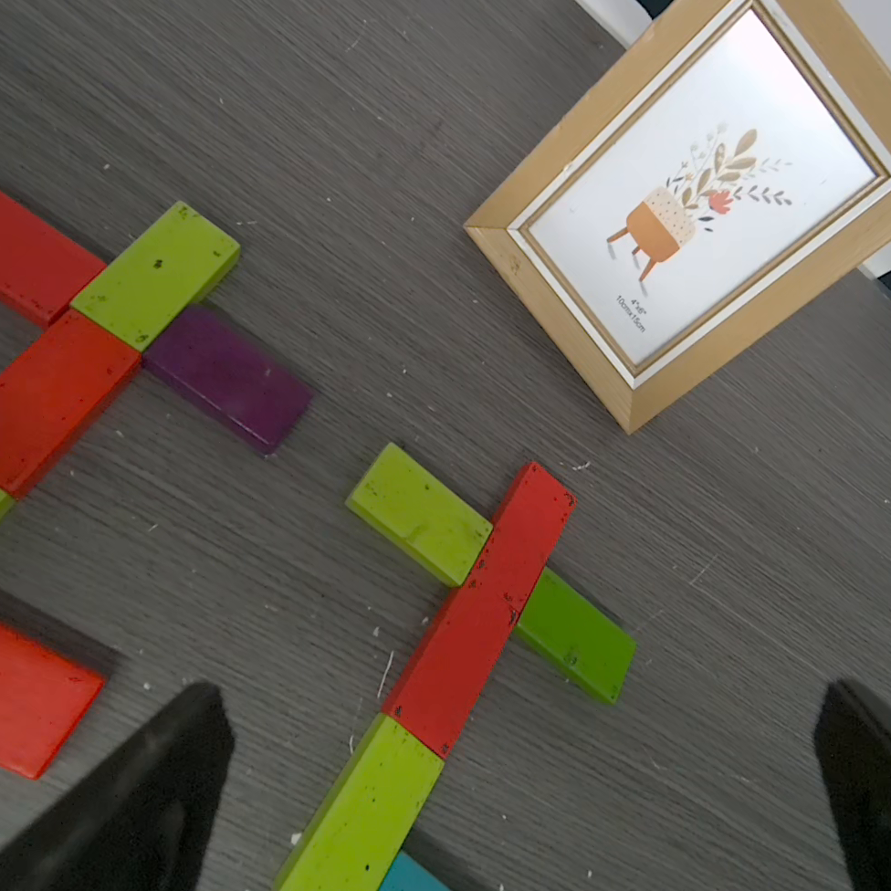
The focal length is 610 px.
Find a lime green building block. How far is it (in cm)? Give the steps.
Location: (332, 871)
Edges: (322, 802), (399, 850)
Span in pixels = sqrt((399 - 322)**2 + (850 - 802)**2) = 91 px
Real span ~ 3.2 cm
Depth = focal length * real span / span in pixels = 610 * 3.2 / 91 = 21.5 cm
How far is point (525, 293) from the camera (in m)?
0.333
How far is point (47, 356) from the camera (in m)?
0.220
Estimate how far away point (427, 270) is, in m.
0.326
